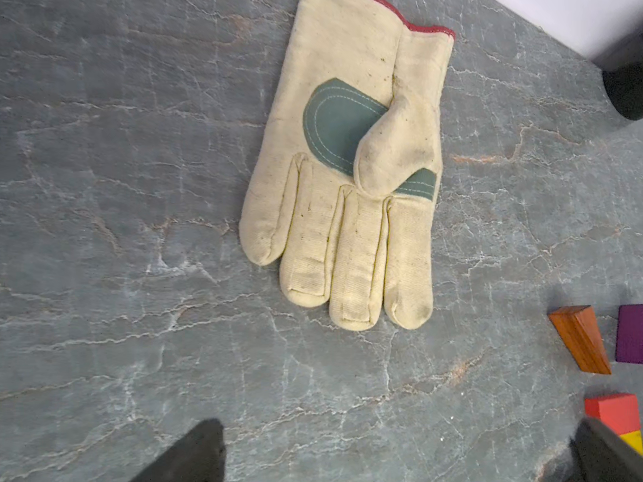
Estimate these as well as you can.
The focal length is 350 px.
how far away is the point at (401,162) from the camera in this shot
A. 25.4 cm B. 35.9 cm
A
Please verify whether the lens is less than 20 cm from the glove at pixel (346,173).
A. No B. Yes
A
camera to the point at (213,29) distance pls
A. 108.7 cm B. 25.8 cm C. 53.0 cm
B
Tell me the depth offset from the point at (612,468) to the point at (486,218).
A. 16.2 cm B. 22.9 cm
B
Which one's further back, the point at (583,241) or the point at (564,463)?
A. the point at (583,241) B. the point at (564,463)
A
Camera distance of the point at (266,263)?
A. 22.4 cm B. 13.4 cm C. 37.5 cm
A
how far is it the glove at pixel (346,173) to the point at (612,468)
A. 21.3 cm B. 32.5 cm
A
What is the distance between the point at (486,218) and the point at (213,29), measured point to point?
A. 36.9 cm B. 24.9 cm
B
